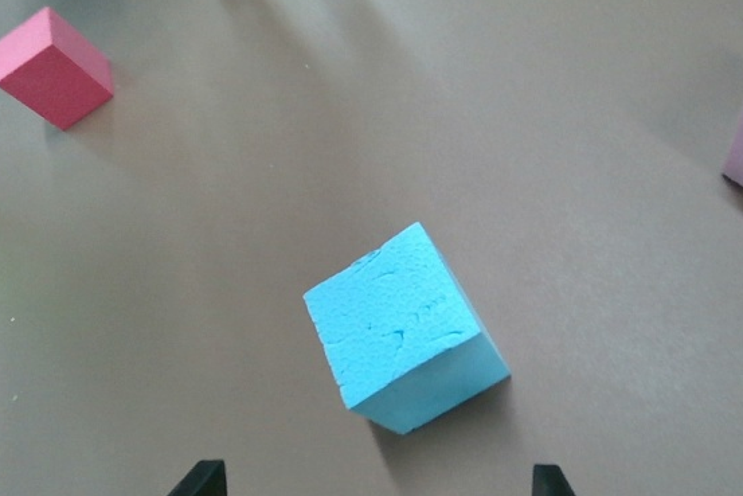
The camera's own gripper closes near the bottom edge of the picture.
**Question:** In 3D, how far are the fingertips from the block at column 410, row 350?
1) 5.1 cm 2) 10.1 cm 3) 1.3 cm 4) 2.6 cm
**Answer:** 1)

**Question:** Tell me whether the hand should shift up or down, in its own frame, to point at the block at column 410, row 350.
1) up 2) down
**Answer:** 1)

